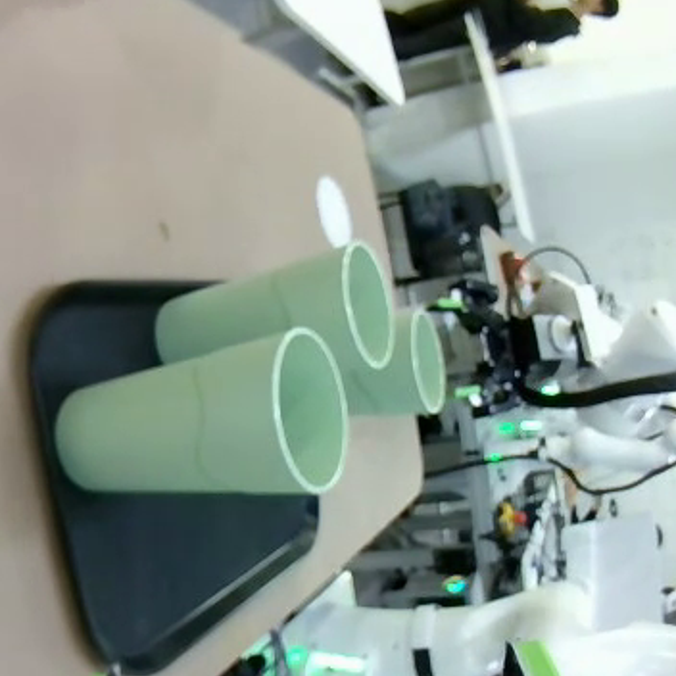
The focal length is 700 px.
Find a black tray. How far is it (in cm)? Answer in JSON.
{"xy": [164, 565], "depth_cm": 49.1}
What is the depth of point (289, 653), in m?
0.904
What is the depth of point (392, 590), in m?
2.721
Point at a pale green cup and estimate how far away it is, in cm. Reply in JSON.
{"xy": [244, 417], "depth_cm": 33.3}
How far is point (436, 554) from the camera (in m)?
2.509
